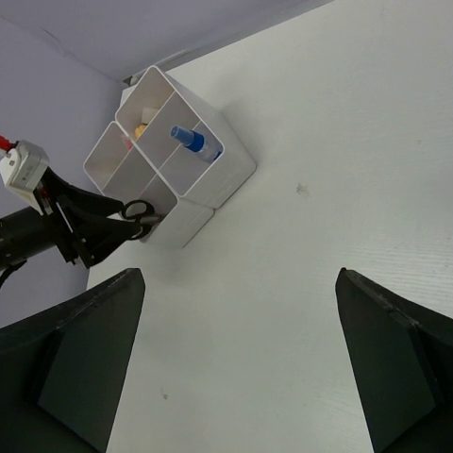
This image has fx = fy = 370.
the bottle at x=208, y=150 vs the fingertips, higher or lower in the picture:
higher
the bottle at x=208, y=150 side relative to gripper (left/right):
left
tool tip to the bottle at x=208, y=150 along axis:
0.287 meters
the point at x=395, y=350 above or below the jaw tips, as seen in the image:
below
